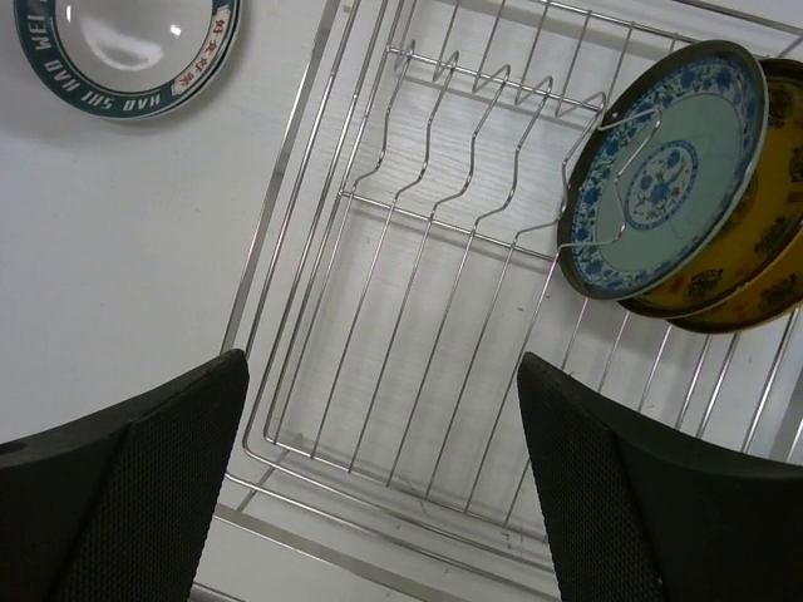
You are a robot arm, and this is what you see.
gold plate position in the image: <753, 270>
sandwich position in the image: Not found
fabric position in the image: Not found
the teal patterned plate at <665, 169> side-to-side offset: 158 mm to the right
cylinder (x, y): Not found
